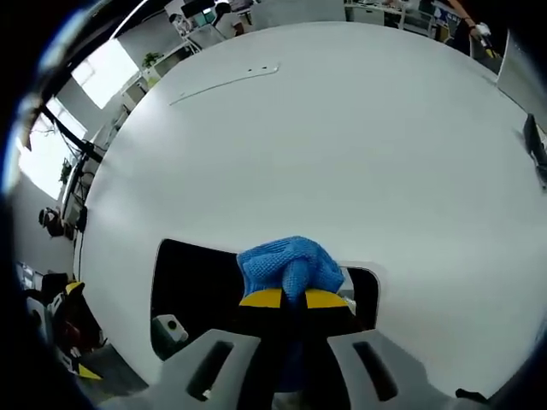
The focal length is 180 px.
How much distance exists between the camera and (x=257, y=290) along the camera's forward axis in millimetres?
105

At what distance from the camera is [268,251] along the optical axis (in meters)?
0.12

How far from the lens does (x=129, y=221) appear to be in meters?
0.22

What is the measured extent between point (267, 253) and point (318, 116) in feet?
0.57

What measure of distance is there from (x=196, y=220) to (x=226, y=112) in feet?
0.59

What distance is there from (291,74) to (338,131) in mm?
174

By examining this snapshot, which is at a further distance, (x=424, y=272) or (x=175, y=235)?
(x=175, y=235)

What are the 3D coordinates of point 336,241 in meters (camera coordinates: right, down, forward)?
(0.043, 0.028, 0.141)

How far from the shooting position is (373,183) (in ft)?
0.50

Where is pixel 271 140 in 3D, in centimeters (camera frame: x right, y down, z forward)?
(-1.4, -7.7, 19.8)

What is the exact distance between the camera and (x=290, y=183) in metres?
0.17

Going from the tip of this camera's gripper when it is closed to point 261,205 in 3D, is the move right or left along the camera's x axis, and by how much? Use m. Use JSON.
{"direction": "left", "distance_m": 0.032}

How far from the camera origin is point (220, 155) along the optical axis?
0.21m

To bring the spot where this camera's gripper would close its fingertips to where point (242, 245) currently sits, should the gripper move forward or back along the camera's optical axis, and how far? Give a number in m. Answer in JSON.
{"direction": "forward", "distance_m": 0.029}

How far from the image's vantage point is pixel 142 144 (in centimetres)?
30.4

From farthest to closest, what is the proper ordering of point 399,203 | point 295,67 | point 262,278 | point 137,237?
point 295,67 → point 137,237 → point 399,203 → point 262,278

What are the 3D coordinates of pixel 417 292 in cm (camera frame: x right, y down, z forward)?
(11.2, 7.2, 10.7)

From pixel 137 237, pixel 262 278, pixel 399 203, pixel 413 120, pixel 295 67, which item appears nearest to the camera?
pixel 262 278

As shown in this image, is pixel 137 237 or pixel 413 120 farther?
pixel 137 237

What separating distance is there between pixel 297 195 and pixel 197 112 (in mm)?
265

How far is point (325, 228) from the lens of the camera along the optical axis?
0.483ft

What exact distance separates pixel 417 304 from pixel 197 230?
0.23 metres

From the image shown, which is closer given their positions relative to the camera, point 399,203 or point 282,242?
point 282,242

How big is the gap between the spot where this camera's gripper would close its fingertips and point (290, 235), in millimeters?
40

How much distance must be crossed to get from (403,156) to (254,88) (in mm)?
258

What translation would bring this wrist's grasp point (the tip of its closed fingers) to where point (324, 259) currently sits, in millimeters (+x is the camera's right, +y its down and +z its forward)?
(16, -21, -15)

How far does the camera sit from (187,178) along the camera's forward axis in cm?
21.0
